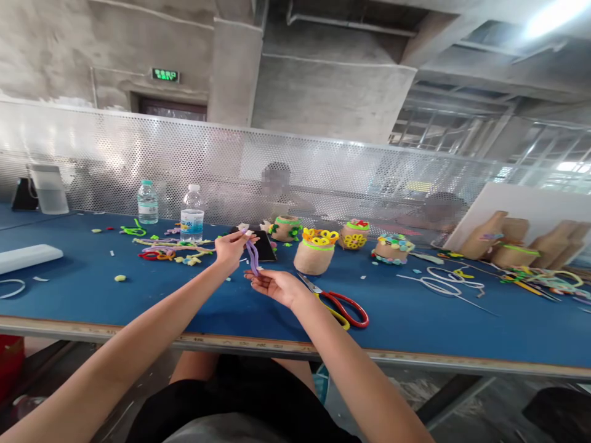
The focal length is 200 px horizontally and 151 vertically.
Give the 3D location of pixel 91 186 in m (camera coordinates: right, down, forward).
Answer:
(-0.840, -0.194, 0.677)

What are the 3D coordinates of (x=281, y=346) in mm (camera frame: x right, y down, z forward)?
(-23, 257, 298)

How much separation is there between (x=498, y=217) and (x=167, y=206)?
4.394 feet

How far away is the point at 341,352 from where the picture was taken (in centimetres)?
27.7

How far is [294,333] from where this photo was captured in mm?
320

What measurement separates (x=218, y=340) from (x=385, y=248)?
60.0 cm

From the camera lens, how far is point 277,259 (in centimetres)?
57.3

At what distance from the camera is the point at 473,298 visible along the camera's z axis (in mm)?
587

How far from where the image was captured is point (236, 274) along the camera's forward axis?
17.54 inches

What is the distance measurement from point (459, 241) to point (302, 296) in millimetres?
977

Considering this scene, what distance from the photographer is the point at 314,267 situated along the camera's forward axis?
0.511 m

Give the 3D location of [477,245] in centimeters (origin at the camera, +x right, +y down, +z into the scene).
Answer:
(72.1, 13.1, 92.4)

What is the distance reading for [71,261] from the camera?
0.361 meters

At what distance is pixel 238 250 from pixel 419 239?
1106mm

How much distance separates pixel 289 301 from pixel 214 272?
0.144 metres

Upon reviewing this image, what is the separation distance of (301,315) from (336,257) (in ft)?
1.344

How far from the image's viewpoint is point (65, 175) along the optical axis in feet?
2.073

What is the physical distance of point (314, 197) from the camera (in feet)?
5.142
